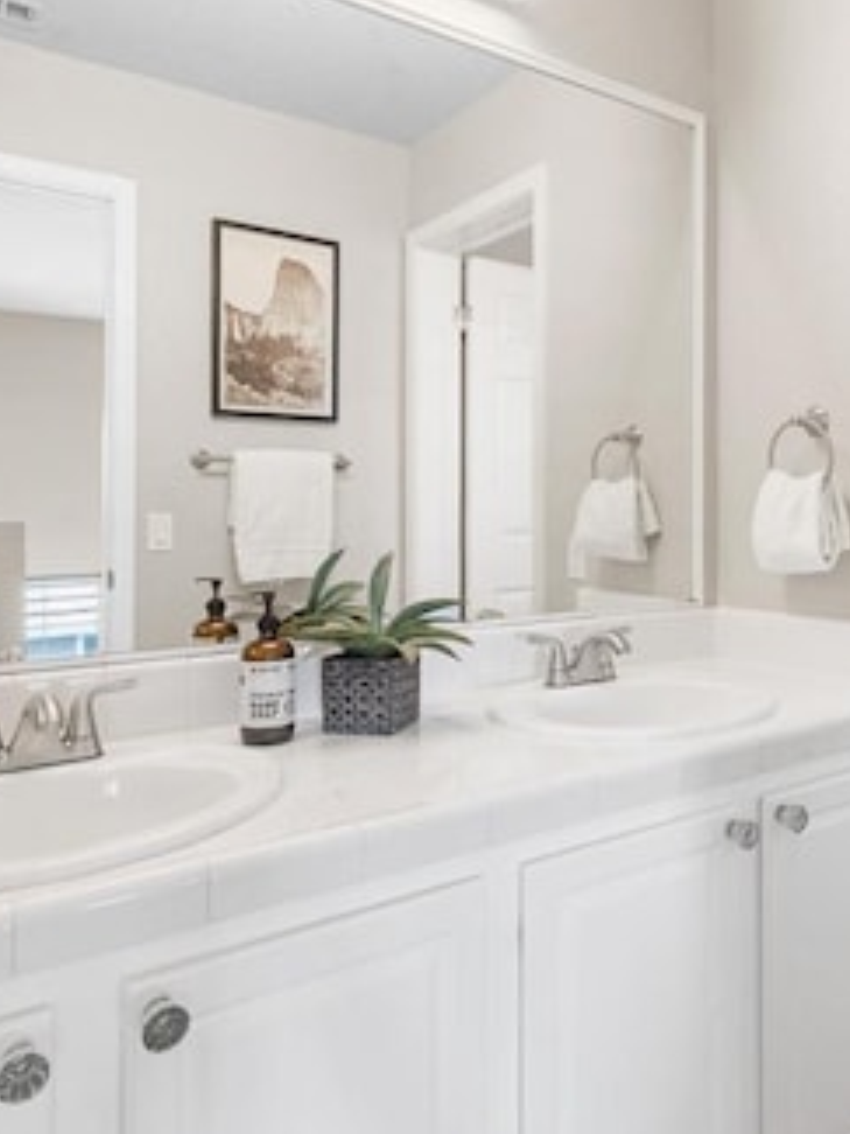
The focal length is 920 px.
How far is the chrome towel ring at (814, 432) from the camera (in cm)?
177.7
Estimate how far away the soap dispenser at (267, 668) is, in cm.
124.2
